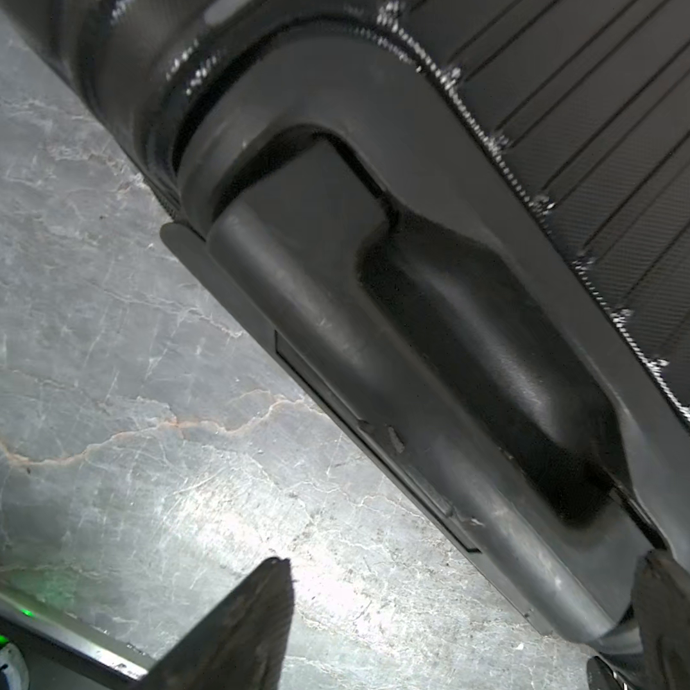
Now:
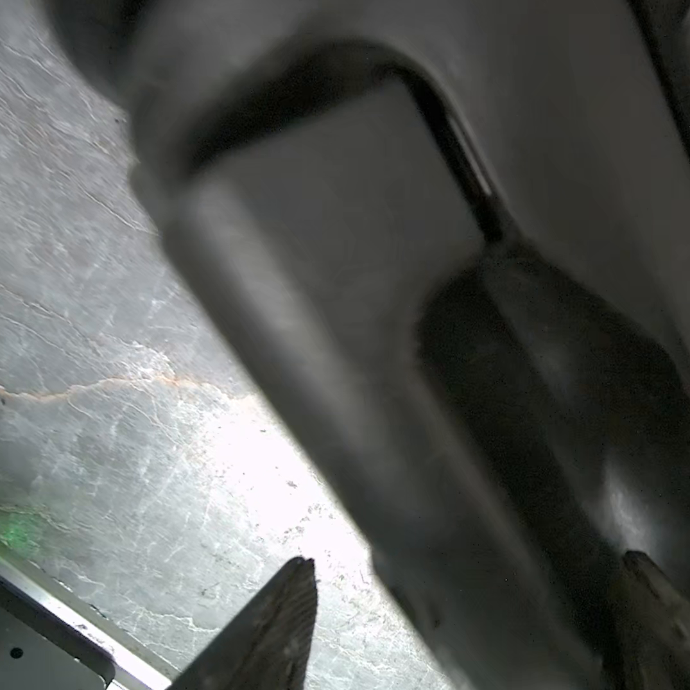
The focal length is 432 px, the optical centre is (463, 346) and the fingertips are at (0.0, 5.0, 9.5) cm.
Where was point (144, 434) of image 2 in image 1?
[156, 476]
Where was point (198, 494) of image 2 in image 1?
[211, 520]
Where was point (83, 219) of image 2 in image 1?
[82, 301]
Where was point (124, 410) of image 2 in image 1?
[136, 458]
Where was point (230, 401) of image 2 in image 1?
[227, 432]
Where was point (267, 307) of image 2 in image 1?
[271, 266]
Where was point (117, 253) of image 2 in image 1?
[114, 324]
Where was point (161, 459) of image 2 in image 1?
[174, 495]
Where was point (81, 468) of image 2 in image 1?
[104, 518]
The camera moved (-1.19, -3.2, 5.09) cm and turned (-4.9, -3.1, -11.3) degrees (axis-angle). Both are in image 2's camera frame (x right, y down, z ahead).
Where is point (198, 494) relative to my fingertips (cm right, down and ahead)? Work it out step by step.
In image 1: (211, 520)
Lens distortion: small
With the camera's turn undone = (211, 520) rotated by (4.9, 3.1, 11.3) degrees = (223, 427)
Shift in y = 427 - 494 = -67 px
Pixels from centre = 427 - 346 = 81 px
Depth = (focal length · move down - pixels from centre · move ahead) / shift = (432 · (-3.2) - 81 · 5.09) / (-67) = (-1382.4 - 412.29) / (-67) = -1794.69 / (-67) = 26.8 cm
Right of the camera ≈ -16.5 cm
Down from the camera ≈ 8.6 cm
From the fingertips = (right, down, depth) - fingertips = (-16.5, 8.6, 26.8) - (0.0, 5.0, 9.5) = (-16.5, 3.6, 17.3) cm
Between the fingers? no
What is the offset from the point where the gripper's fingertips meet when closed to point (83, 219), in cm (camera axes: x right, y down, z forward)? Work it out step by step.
In image 1: (82, 301)
Lens distortion: small
With the camera's turn undone = (82, 301) rotated by (4.9, 3.1, 11.3) degrees = (134, 196)
Shift in x = 134 - 83 = 51 px
Pixels from centre = 134 - 463 = -329 px
Depth = (focal length · move right - pixels from centre · move ahead) / shift = (432 · (-1.19) - (-329) · 5.09) / 51 = (-514.08 - (-1674.61)) / 51 = 1160.53 / 51 = 22.8 cm
Right of the camera ≈ -20.2 cm
Down from the camera ≈ -6.3 cm
From the fingertips = (right, down, depth) - fingertips = (-20.2, -6.3, 22.8) - (0.0, 5.0, 9.5) = (-20.2, -11.3, 13.3) cm
Between the fingers? no
